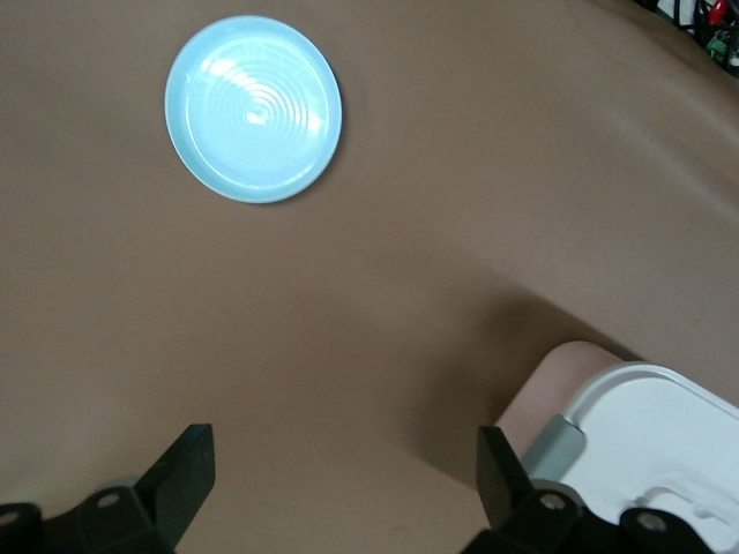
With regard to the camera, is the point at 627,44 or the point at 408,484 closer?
the point at 627,44

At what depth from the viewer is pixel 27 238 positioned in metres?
0.513

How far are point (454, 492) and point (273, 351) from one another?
0.302 meters

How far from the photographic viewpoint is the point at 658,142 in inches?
19.33

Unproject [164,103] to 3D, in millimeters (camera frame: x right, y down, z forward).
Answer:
(-226, -193, 481)

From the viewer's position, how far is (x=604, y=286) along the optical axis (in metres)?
0.526

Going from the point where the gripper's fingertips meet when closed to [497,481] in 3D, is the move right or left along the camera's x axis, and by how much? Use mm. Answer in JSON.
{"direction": "right", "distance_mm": 45}

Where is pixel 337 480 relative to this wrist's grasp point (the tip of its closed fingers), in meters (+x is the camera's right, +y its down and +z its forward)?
(-0.036, 0.197, 0.418)

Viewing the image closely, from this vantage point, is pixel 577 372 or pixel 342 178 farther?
pixel 342 178

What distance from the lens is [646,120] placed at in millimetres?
486

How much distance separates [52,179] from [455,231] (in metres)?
0.458

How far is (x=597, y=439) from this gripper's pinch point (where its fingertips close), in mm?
326

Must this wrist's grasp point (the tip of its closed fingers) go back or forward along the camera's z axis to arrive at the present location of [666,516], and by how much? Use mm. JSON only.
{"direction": "back", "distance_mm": 68}

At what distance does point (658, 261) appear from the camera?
51.9 cm

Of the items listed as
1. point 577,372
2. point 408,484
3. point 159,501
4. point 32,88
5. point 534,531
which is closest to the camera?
point 534,531

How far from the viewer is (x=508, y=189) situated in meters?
0.502

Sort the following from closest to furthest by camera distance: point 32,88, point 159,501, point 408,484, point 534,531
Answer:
point 534,531 → point 159,501 → point 32,88 → point 408,484

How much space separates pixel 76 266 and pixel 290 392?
11.51 inches

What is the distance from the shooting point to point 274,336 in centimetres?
53.9

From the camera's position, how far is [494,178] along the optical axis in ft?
1.639

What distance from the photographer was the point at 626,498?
41.4 centimetres

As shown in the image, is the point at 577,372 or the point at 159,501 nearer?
the point at 159,501

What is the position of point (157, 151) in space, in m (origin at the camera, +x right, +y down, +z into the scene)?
(-0.239, -0.144, 0.492)

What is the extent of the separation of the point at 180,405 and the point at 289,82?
1.334 feet

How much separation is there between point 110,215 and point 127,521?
19.58 inches

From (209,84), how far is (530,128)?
1.145 feet

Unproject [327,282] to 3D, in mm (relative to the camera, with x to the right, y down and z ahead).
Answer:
(-54, 0, 525)
